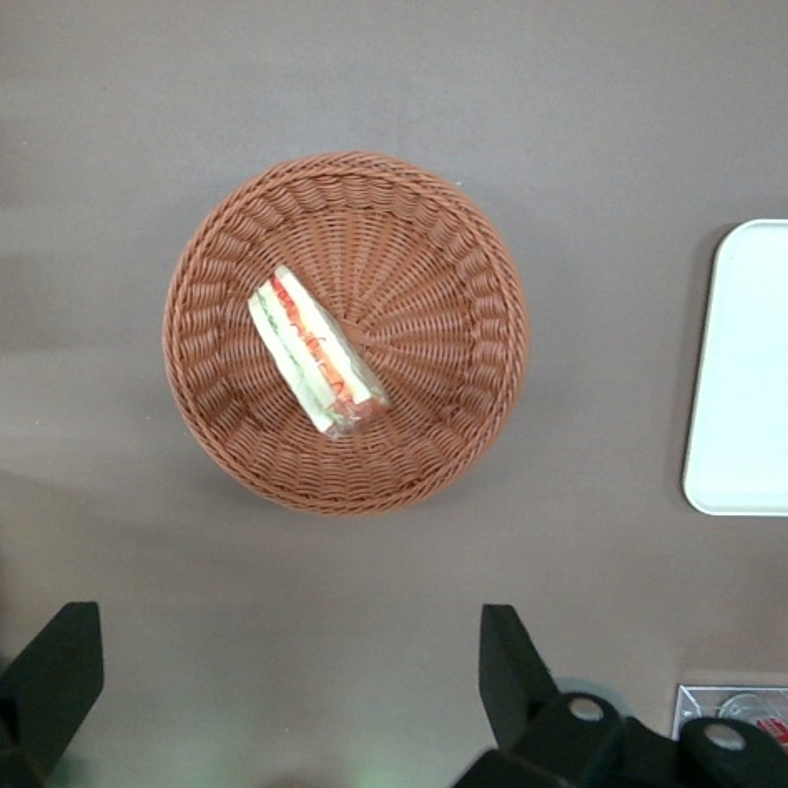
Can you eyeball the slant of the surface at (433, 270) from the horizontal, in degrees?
~4°
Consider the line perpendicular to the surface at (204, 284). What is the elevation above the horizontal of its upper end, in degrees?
~30°
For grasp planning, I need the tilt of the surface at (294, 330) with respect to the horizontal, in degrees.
~46°
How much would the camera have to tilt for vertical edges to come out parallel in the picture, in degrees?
~77°
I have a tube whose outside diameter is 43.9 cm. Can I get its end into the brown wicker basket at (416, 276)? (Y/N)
N
